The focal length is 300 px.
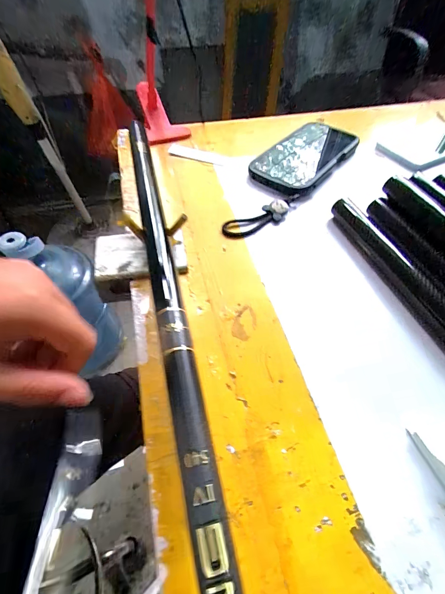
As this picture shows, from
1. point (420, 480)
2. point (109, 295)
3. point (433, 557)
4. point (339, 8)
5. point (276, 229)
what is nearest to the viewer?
point (433, 557)

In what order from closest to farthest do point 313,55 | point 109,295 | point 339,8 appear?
point 109,295 → point 339,8 → point 313,55

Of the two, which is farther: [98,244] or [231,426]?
[98,244]

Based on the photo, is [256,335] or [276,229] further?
[276,229]

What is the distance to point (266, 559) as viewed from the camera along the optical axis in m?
0.156

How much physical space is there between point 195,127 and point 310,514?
47.6cm

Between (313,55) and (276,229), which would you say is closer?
(276,229)

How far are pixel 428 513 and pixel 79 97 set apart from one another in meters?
1.488

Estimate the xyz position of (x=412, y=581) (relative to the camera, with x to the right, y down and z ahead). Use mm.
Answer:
(96, 143, 152)

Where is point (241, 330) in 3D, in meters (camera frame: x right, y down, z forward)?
(0.015, 0.026, 0.238)

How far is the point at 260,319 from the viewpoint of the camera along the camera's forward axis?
0.808 ft

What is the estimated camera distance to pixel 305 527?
165 millimetres

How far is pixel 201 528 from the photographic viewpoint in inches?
5.31

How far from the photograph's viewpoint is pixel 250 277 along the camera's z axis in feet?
0.928

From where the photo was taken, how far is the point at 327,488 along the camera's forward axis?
17.6cm

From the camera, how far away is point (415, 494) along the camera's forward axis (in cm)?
17.6

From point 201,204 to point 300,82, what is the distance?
1219 mm

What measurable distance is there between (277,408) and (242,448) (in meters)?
0.034

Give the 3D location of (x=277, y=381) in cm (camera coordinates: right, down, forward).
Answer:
(3.9, 5.9, 21.4)

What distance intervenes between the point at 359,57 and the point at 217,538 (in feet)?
5.045

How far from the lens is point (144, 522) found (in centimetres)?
74.6

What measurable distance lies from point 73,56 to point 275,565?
1.393 metres

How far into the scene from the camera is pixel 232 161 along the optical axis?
1.265ft
